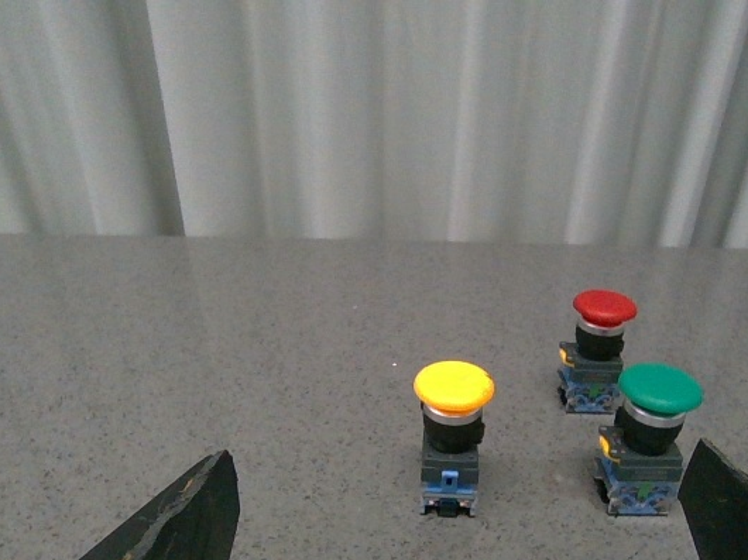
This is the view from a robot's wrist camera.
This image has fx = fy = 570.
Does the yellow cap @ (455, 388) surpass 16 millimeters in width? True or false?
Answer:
True.
